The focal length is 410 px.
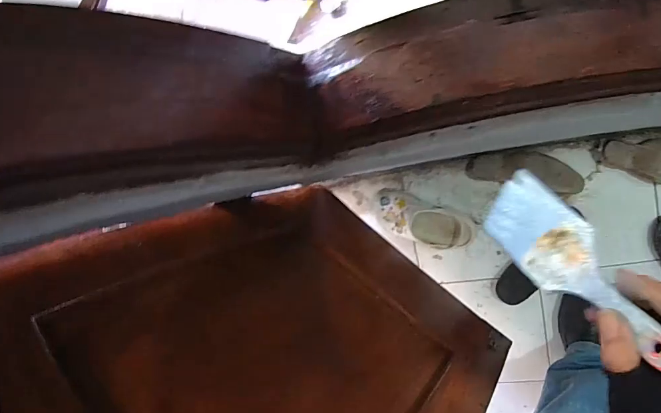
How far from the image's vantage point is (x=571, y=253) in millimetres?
254

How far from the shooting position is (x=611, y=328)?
0.679ft

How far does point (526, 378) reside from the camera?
0.92 m

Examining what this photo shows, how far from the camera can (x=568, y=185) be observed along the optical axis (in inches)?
30.36

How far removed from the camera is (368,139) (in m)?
0.38

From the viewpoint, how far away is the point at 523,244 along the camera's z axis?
0.29 m

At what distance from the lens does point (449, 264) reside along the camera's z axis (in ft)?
3.23

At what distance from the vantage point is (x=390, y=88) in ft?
1.10
